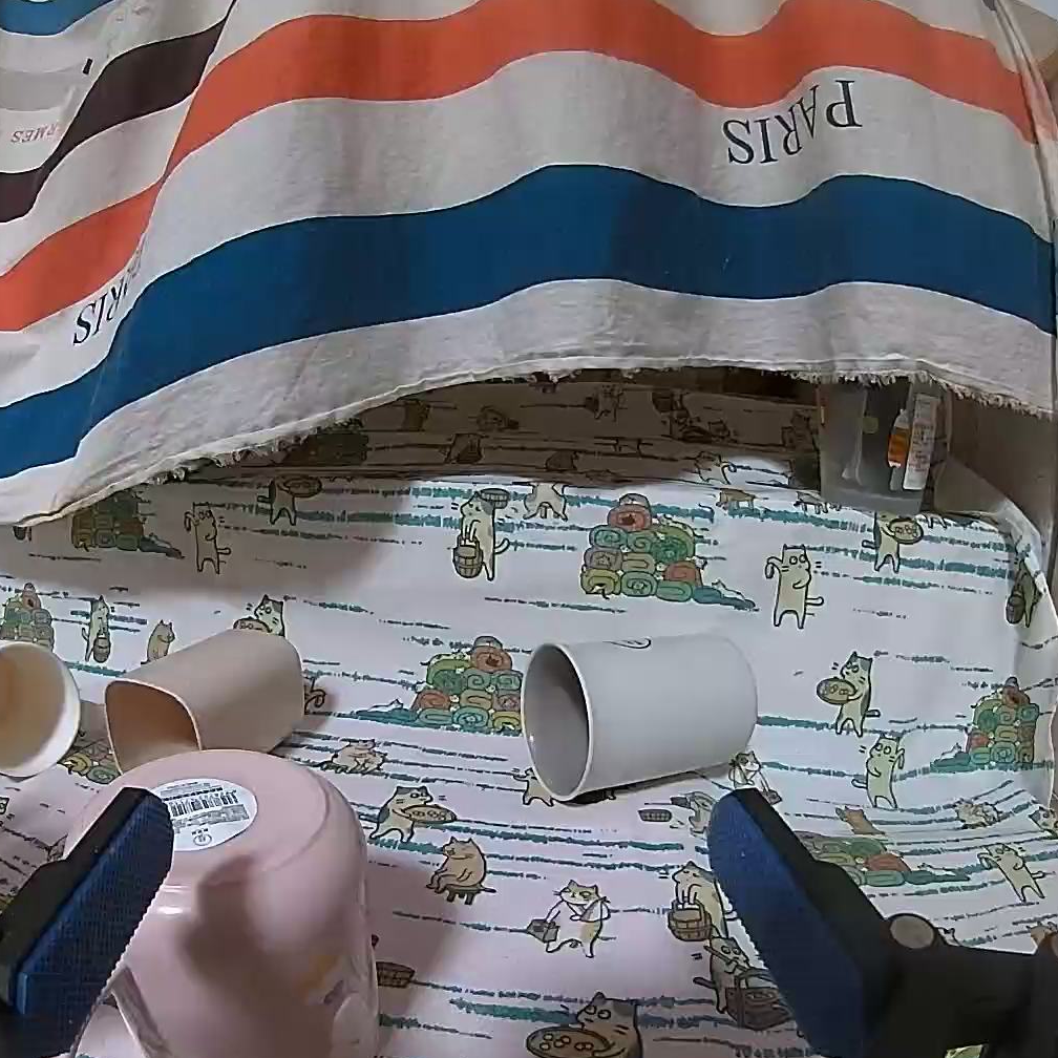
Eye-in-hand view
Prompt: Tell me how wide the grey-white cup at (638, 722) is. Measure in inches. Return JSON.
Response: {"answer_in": 2.9}

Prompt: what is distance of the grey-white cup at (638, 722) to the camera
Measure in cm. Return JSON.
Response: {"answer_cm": 29.3}

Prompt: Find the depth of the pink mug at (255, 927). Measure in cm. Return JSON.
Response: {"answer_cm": 12.6}

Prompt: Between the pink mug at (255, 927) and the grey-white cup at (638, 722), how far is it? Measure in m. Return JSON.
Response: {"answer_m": 0.215}

